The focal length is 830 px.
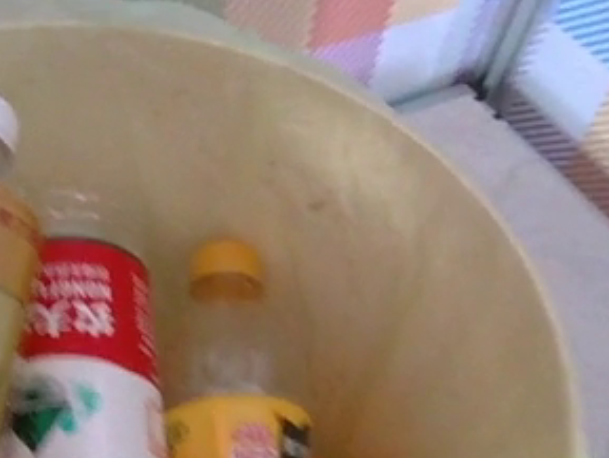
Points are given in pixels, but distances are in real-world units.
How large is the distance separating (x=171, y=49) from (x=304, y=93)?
0.160ft

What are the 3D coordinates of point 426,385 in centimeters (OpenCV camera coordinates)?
(4.9, 6.2, 32.4)

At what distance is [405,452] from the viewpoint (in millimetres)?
345

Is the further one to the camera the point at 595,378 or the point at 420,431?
the point at 595,378

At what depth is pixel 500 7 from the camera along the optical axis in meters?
0.827

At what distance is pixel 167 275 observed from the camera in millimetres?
354

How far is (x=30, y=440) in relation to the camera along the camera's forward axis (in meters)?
0.254

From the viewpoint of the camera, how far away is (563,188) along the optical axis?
2.525ft

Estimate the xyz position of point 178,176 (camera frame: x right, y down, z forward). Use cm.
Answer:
(-4.9, -2.0, 33.4)

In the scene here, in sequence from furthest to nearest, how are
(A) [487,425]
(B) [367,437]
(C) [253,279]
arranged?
(B) [367,437] > (C) [253,279] > (A) [487,425]

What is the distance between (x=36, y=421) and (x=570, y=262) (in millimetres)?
547

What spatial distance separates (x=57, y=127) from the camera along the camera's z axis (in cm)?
30.9

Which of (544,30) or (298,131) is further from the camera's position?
(544,30)

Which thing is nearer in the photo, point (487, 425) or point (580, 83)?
point (487, 425)

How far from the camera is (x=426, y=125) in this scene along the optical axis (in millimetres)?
795

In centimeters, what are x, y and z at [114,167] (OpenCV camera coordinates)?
(-7.2, -2.3, 32.5)

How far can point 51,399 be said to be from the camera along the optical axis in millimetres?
263

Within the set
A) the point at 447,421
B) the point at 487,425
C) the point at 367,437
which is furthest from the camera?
the point at 367,437

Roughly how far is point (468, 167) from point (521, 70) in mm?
169

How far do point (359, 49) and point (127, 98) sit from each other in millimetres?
458

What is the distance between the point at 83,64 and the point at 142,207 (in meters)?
0.064

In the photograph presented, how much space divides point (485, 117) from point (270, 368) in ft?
1.864

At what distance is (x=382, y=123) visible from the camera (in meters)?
0.298
